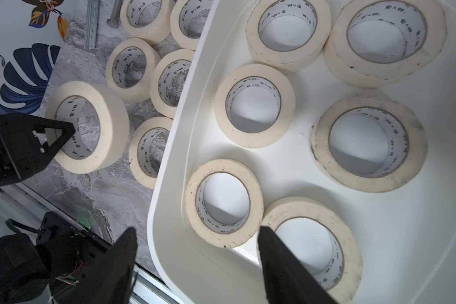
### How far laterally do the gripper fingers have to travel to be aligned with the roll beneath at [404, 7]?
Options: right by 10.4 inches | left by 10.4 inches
right by 10.4 inches

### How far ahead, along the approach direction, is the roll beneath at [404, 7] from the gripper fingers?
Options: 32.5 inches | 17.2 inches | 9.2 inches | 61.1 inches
9.2 inches

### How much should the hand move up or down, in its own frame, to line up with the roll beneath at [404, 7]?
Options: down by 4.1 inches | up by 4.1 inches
up by 4.1 inches

